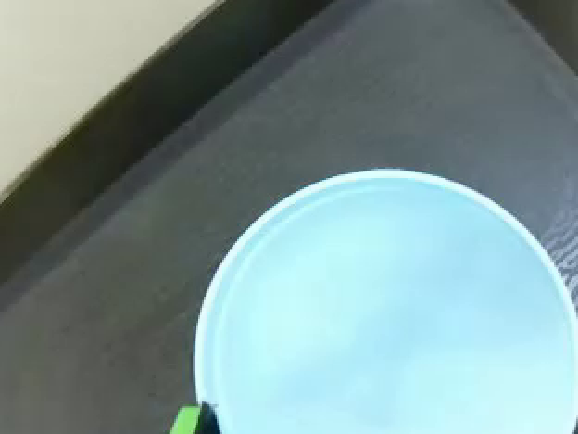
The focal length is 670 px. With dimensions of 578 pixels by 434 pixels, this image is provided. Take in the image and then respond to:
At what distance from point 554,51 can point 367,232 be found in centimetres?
10.8

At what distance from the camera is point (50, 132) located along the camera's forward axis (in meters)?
0.292

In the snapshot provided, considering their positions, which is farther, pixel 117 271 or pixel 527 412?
pixel 117 271

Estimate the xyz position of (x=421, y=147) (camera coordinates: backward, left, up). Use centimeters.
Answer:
(-24.2, -4.8, 2.5)

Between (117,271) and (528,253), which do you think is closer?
(528,253)

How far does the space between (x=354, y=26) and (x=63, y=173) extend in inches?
5.16

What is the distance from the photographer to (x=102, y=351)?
0.882 ft

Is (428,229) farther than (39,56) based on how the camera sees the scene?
No

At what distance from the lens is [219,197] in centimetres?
26.2

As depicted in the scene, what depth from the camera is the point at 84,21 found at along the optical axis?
0.967ft

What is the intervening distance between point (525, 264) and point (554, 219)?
6.4 cm

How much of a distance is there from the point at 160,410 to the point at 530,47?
7.90 inches

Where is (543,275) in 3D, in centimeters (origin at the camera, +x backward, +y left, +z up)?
(-16.8, -6.6, -1.6)

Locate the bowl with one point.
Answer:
(389, 358)

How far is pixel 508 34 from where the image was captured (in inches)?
9.40

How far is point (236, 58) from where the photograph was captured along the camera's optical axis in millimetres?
261

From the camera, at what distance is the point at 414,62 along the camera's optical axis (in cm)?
24.7

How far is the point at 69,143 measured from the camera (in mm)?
259
